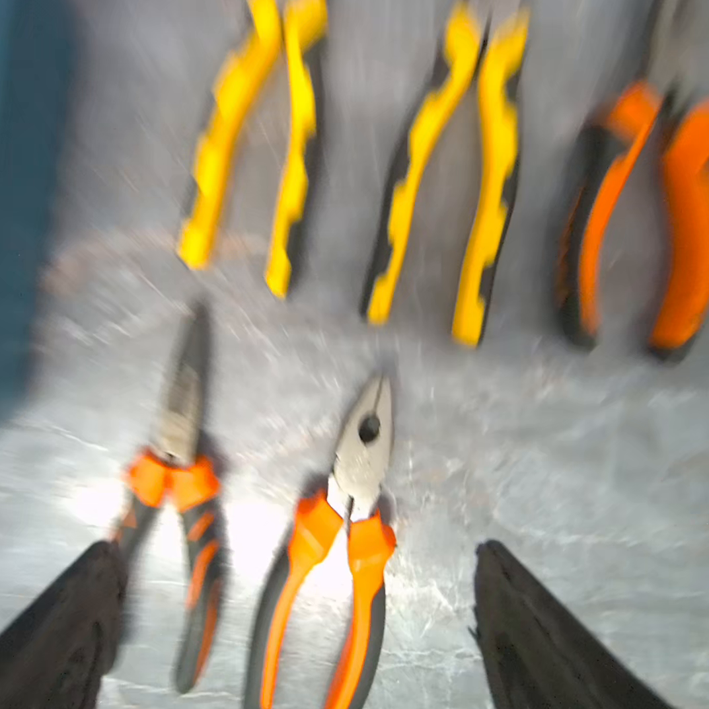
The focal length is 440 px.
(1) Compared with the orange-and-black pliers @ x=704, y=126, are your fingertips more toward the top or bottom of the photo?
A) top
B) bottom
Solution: B
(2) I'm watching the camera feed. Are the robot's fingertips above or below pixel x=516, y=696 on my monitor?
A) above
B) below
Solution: A
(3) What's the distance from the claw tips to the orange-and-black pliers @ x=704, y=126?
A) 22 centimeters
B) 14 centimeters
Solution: A
